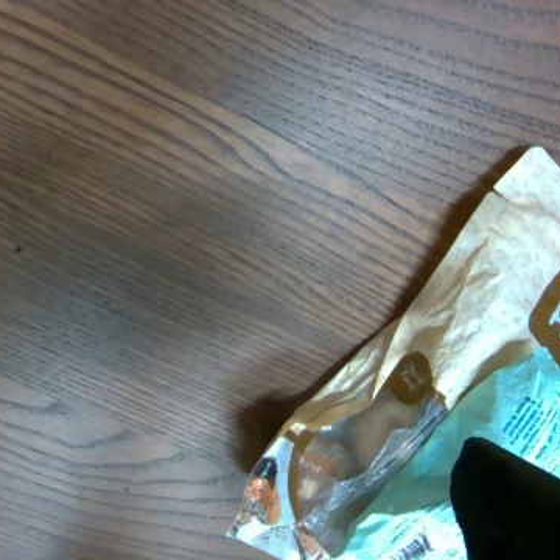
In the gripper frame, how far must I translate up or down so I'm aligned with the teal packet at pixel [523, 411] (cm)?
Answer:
down: 6.2 cm
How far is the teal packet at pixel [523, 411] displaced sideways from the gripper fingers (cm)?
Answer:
right: 12.6 cm
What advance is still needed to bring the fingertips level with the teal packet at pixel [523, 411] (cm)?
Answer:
8.5 cm
